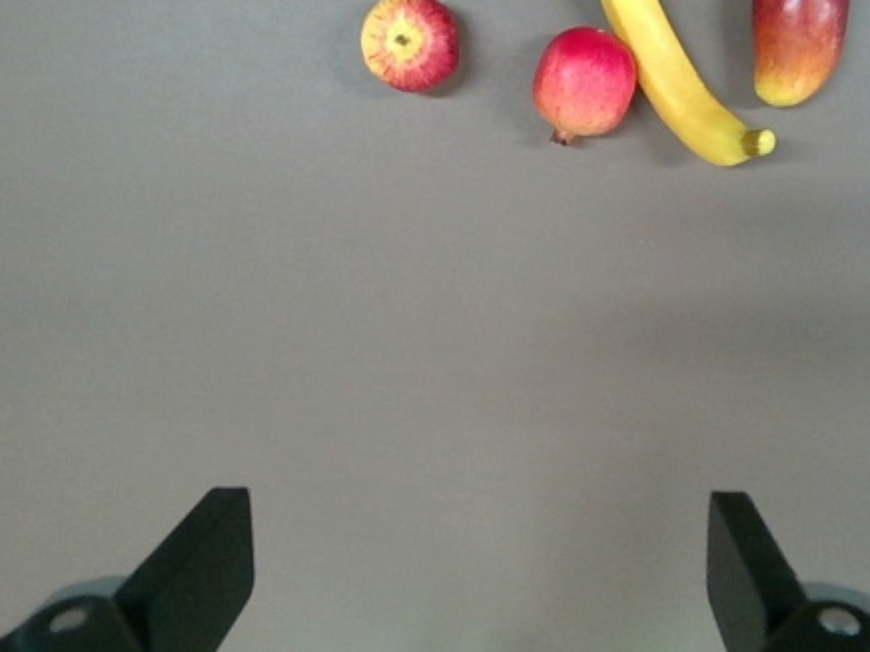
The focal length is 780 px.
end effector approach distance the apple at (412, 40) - 40.3 cm
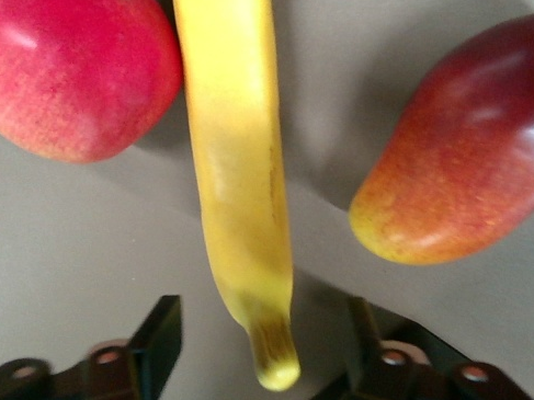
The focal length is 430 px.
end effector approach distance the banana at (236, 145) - 1.7 cm
